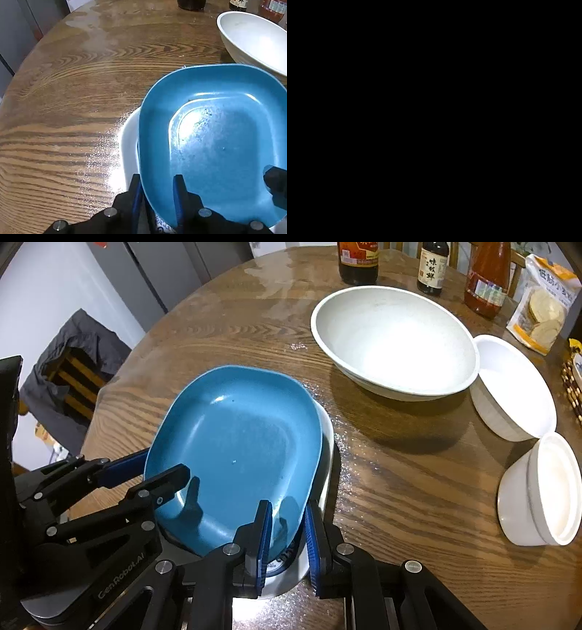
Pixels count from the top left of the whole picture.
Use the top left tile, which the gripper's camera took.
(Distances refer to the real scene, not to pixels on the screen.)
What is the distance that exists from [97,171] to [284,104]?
0.577 ft

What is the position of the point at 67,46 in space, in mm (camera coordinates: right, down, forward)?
(-145, -135, 279)

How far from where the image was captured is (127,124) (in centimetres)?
13.7

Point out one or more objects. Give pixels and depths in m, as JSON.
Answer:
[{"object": "big white bowl", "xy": [265, 46], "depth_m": 0.196}, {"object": "blue square plate", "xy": [220, 135], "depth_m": 0.125}, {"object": "round wooden table", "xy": [61, 79], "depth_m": 0.227}, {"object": "white plate", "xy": [129, 144], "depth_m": 0.129}]

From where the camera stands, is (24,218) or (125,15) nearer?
(24,218)

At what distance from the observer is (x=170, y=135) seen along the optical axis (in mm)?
134

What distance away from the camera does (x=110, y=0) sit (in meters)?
0.392

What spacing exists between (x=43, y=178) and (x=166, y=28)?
11.18 inches

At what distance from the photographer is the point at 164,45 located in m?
0.238

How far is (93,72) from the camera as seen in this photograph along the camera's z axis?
0.733 ft

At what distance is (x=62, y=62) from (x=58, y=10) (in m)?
1.158

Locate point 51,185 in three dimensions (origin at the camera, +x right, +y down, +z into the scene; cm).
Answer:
(-9.7, 6.7, 14.8)

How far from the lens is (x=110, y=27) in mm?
292

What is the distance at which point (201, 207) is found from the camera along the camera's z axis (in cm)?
7.5

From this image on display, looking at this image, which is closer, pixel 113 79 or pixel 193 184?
pixel 193 184

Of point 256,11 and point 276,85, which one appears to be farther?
point 256,11

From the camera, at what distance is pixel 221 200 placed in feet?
0.353

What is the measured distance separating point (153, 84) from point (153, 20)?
17.3 cm
